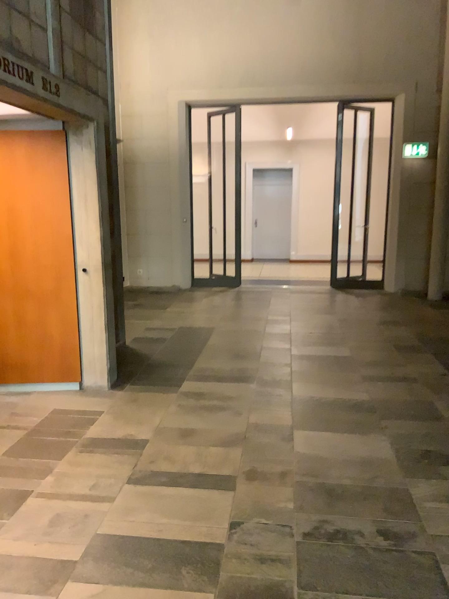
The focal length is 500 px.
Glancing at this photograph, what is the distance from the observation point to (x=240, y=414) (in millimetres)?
3510

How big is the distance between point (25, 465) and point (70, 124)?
7.70ft

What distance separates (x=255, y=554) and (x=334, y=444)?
1098 millimetres

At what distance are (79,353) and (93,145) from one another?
1627 millimetres

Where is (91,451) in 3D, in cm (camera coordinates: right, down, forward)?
(-80, 95, 300)

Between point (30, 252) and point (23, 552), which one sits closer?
point (23, 552)

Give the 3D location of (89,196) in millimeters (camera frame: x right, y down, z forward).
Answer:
(-1016, -727, 3762)

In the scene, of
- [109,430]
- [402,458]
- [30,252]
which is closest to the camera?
[402,458]

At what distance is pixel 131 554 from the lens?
212 cm

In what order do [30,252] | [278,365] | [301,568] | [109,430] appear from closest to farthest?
[301,568] → [109,430] → [30,252] → [278,365]

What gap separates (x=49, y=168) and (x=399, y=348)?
358 centimetres

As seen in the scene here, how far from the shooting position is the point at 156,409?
3621 millimetres

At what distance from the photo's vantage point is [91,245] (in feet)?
12.6

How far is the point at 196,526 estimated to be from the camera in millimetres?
2289

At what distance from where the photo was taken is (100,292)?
154 inches

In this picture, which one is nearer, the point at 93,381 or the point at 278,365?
the point at 93,381

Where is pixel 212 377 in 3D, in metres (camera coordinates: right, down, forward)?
(-0.09, 0.71, 4.25)

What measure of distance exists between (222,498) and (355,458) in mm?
852

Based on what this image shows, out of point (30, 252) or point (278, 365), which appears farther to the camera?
point (278, 365)

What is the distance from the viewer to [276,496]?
8.26 ft

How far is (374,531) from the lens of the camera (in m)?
2.25

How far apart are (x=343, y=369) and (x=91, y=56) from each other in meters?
3.54

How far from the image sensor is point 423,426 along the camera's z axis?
3277mm
